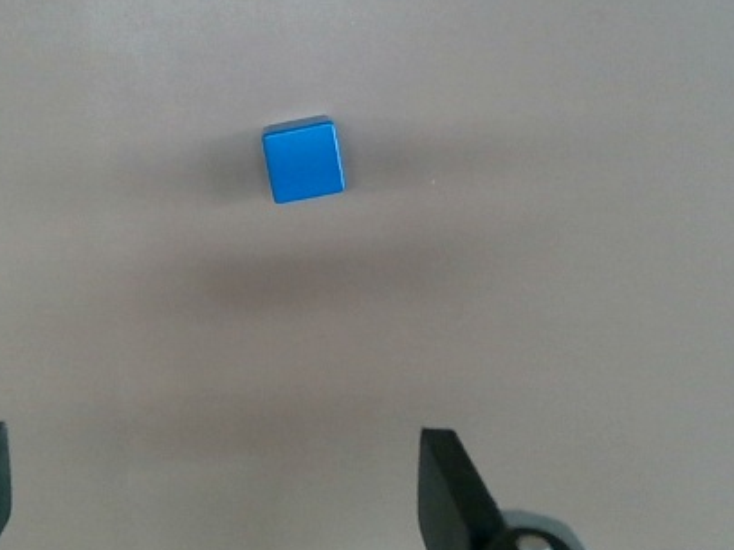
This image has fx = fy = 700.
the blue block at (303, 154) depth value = 47.4 cm.
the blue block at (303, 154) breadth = 5.0 cm.
